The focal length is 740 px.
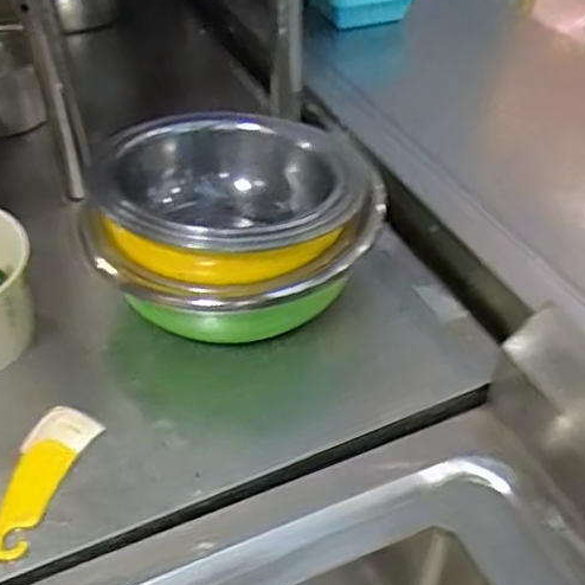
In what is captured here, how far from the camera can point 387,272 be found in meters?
0.745

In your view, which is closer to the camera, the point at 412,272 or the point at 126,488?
the point at 126,488

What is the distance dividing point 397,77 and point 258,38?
9.10 inches

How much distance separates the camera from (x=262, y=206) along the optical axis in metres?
0.725

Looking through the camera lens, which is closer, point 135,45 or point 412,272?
point 412,272

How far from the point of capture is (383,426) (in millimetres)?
617

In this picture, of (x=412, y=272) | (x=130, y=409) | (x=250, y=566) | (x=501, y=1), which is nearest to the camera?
(x=250, y=566)

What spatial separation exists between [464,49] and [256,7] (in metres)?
0.412

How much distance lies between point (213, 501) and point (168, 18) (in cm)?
81.4

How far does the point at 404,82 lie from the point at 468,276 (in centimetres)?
50.4

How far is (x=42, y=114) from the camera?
2.959ft

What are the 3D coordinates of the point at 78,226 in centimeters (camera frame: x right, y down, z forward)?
(-19.6, -6.0, 66.4)

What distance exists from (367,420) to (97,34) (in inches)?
31.58

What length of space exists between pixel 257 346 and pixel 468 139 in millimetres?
914

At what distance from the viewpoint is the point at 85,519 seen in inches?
21.72

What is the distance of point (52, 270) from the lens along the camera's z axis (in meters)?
0.686

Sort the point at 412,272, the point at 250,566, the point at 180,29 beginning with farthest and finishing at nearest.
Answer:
the point at 180,29
the point at 412,272
the point at 250,566

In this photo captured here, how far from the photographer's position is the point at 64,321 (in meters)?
0.689

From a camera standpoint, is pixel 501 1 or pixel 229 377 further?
pixel 501 1

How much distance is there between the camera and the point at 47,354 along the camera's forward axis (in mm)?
672

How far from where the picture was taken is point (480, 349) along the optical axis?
0.661 metres

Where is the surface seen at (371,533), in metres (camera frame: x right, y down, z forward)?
(0.059, 0.181, 0.567)

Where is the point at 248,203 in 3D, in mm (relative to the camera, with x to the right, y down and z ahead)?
(-44, -89, 729)
